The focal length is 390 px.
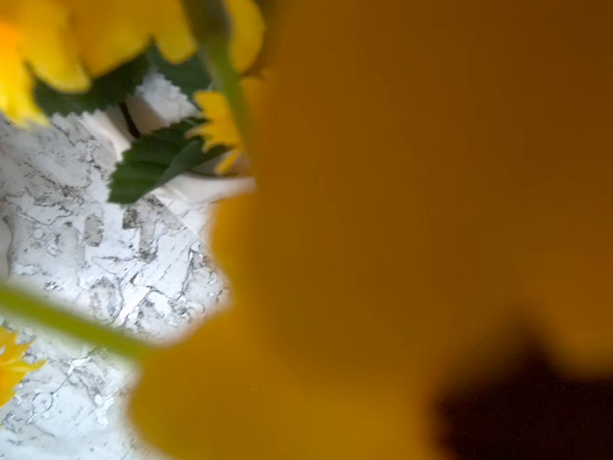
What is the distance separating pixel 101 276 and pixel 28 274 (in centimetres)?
3.7

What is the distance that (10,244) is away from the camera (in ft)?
0.61

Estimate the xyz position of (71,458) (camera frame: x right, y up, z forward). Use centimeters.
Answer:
(-12.6, -11.4, 19.7)

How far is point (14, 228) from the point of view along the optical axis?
186 mm

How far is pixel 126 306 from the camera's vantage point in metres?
0.20

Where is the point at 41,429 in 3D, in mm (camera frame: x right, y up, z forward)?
(-141, -99, 194)

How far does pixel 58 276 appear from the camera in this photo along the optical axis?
19.2 cm

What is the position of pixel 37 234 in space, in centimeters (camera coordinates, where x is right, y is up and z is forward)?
(-13.9, -0.2, 18.9)

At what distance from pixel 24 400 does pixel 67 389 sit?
0.02 metres

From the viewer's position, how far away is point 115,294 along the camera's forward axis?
0.650 ft

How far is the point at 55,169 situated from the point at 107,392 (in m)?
0.11

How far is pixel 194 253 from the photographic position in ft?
0.67

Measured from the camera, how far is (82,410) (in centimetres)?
19.7

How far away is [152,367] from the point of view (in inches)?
1.67

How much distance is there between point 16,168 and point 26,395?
0.364ft

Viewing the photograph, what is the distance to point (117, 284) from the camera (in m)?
0.20
